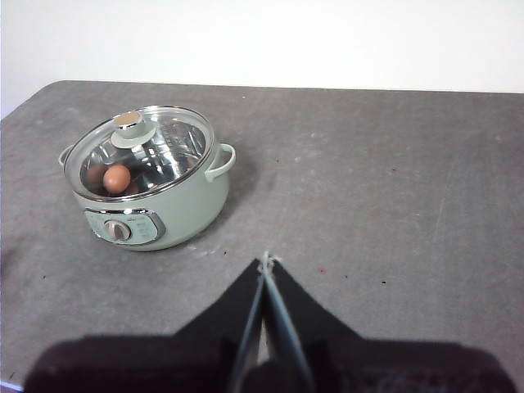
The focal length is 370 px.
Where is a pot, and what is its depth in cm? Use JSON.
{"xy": [146, 173], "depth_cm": 67.1}
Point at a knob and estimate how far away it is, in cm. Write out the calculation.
Position in the image: (117, 229)
Endpoints: (106, 230), (130, 230)
Size in pixels = 130 - 106 = 24 px
True size ≈ 3.7 cm
Depth = focal length * true size / size in pixels = 370 * 3.7 / 24 = 57.0 cm
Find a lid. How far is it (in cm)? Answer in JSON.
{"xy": [146, 149], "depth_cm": 65.4}
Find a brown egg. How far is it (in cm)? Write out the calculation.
Position in the image: (117, 176)
Endpoints: (106, 189), (126, 169)
Size in pixels = sqrt((126 - 106)^2 + (189 - 169)^2) = 28 px
True size ≈ 4.7 cm
Depth = focal length * true size / size in pixels = 370 * 4.7 / 28 = 62.1 cm
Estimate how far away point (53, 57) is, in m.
1.050
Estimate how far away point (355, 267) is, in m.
0.547
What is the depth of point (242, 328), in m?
0.082
